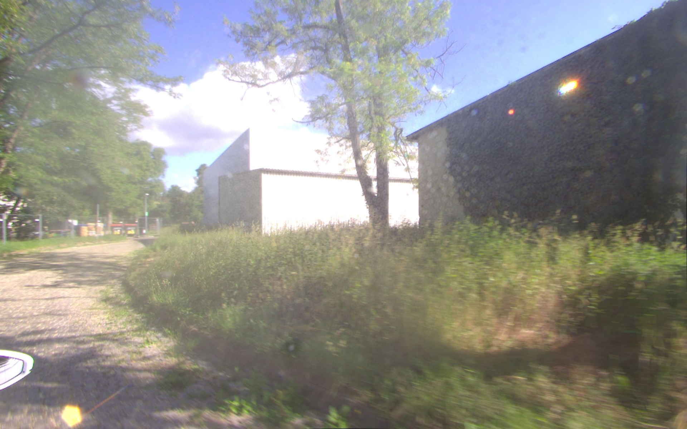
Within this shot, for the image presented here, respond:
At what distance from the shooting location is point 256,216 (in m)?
21.9

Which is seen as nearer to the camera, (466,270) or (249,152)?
(466,270)

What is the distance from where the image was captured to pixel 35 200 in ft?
76.0

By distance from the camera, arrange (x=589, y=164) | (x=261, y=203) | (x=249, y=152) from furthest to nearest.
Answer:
1. (x=249, y=152)
2. (x=261, y=203)
3. (x=589, y=164)

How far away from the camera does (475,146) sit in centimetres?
1112

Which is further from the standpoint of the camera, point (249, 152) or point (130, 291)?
point (249, 152)

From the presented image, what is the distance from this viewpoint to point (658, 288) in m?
3.11

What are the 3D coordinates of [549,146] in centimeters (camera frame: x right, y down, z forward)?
(528, -185, 903)

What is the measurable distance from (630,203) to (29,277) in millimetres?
15446

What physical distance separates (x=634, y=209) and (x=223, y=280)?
8.45 m

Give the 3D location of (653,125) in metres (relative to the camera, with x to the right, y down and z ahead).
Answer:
(6.30, -1.87, 7.16)

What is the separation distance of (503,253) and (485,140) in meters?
6.95

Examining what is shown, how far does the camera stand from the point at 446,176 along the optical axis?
40.5 ft

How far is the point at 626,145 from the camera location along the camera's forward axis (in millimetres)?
7532

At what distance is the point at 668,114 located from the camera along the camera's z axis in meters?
7.00

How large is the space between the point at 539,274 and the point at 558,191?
16.7ft

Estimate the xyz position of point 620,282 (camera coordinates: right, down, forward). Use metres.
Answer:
(3.21, 0.68, 4.07)

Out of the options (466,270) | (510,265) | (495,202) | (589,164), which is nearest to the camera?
(466,270)

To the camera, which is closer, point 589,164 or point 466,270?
point 466,270

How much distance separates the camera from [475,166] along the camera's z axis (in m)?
11.1

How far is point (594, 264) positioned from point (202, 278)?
6.49 meters

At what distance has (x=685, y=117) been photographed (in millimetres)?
6687

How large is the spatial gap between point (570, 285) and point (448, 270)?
199 cm
